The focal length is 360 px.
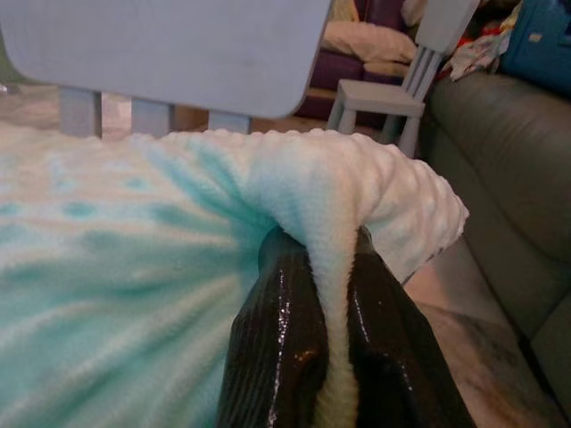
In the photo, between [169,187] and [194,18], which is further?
[194,18]

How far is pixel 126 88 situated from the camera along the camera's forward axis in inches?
15.79

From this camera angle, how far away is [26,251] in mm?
88

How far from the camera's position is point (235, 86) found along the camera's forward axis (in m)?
0.381

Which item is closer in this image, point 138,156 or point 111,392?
point 111,392

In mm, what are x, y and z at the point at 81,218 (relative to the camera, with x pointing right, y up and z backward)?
(-57, -3, -101)

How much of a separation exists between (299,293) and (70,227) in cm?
6.8

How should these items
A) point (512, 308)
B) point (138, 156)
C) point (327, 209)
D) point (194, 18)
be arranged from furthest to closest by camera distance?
point (512, 308) → point (194, 18) → point (138, 156) → point (327, 209)

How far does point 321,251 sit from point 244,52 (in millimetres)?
346

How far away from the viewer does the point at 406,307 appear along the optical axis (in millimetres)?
65

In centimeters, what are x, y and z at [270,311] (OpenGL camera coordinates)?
(-0.3, -1.7, -6.2)

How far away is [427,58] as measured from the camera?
1.297 metres

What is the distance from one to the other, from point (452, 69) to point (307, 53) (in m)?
1.005

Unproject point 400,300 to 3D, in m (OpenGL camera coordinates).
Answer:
(0.020, -0.016, -0.065)

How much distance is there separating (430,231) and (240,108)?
294mm

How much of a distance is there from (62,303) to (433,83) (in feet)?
4.552

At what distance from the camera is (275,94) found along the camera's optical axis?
1.240 ft

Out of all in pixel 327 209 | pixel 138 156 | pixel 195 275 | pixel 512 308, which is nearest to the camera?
pixel 327 209

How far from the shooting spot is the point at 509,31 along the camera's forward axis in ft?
3.485

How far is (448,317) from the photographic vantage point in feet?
2.720

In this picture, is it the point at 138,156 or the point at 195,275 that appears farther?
the point at 138,156

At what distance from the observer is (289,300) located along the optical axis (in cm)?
6.3

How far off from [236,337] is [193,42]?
375 mm
